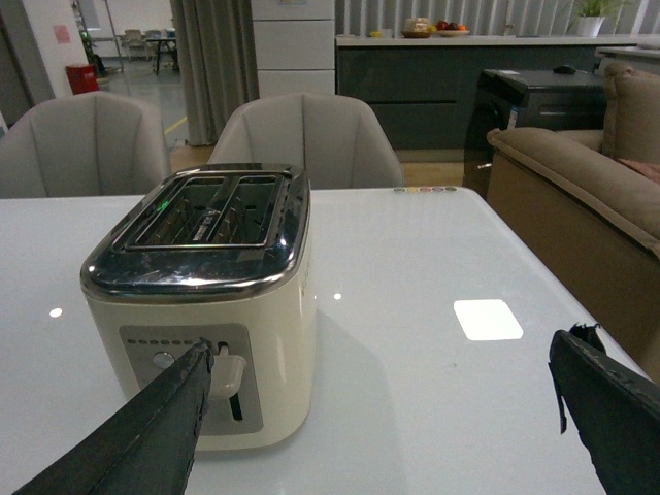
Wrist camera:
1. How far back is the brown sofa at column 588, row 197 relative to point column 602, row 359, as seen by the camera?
Looks like 1069 millimetres.
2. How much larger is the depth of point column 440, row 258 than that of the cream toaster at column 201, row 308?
Looks like 391 millimetres.
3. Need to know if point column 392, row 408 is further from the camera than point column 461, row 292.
Nope
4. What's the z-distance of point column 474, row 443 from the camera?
368 millimetres, roughly.
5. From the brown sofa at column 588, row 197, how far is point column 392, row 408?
1054 millimetres
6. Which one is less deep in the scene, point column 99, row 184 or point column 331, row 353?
Point column 331, row 353, it seems.
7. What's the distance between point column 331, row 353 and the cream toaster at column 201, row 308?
About 243 millimetres.
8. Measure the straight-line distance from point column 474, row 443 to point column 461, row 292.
235 millimetres or so.
